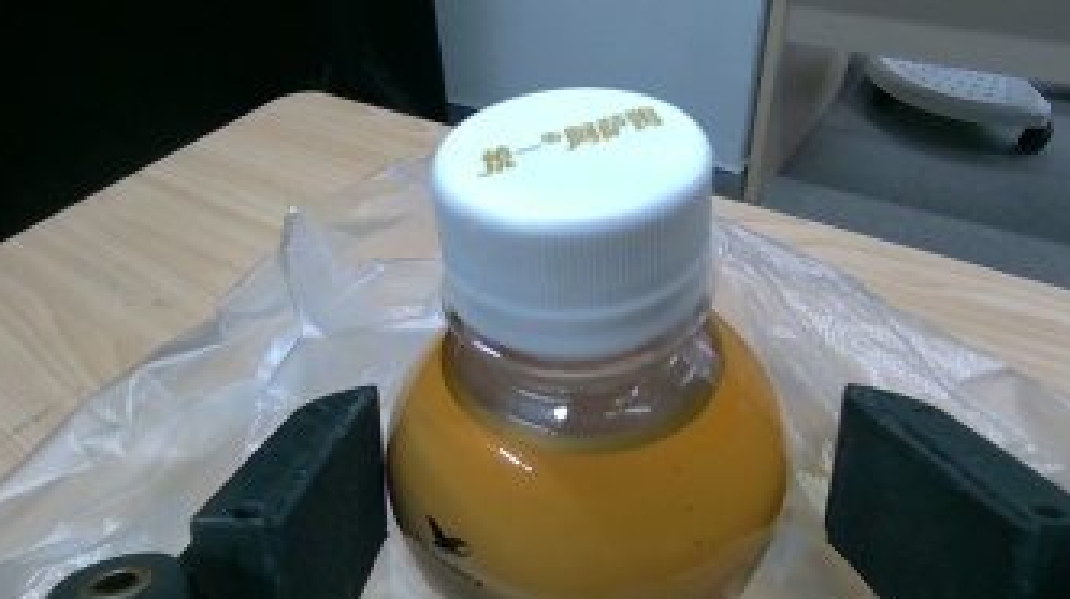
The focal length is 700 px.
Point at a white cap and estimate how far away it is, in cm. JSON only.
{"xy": [572, 169], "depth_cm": 6.9}
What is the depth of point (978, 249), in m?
1.29
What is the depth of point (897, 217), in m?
1.38
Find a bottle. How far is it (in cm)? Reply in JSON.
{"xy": [588, 465], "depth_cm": 6.8}
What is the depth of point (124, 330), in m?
0.32
